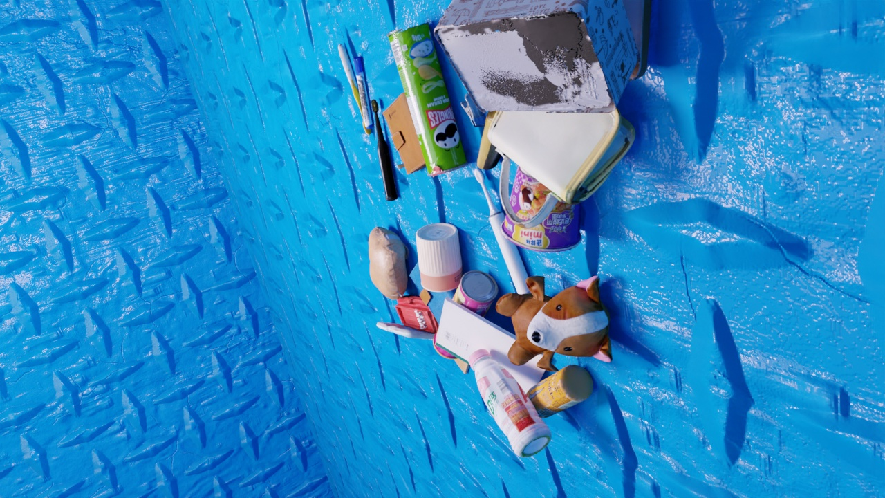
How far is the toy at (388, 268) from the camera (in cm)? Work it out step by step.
Edge pixels: (386, 228), (390, 298)
True size parallel to the image plane ≈ 16.1 cm
Size in pixels = √((390 - 386)² + (298 - 228)²) = 70 px
Focal length ≈ 630 px
Distance from the camera = focal length · true size / size in pixels = 630 · 16.1 / 70 = 144.9 cm
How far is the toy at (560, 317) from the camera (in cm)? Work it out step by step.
Edge pixels: (497, 312), (607, 313)
True size parallel to the image plane ≈ 16.0 cm
Size in pixels = √((607 - 497)² + (313 - 312)²) = 110 px
Distance from the camera = focal length · true size / size in pixels = 630 · 16.0 / 110 = 91.6 cm
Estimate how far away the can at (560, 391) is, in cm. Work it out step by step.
Edge pixels: (534, 406), (590, 374)
True size parallel to the image plane ≈ 10.6 cm
Size in pixels = √((590 - 534)² + (406 - 374)²) = 64 px
Distance from the camera = focal length · true size / size in pixels = 630 · 10.6 / 64 = 104.3 cm
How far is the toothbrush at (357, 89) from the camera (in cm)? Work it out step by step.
Edge pixels: (341, 44), (370, 133)
True size parallel to the image plane ≈ 19.5 cm
Size in pixels = √((370 - 341)² + (133 - 44)²) = 94 px
Distance from the camera = focal length · true size / size in pixels = 630 · 19.5 / 94 = 130.7 cm
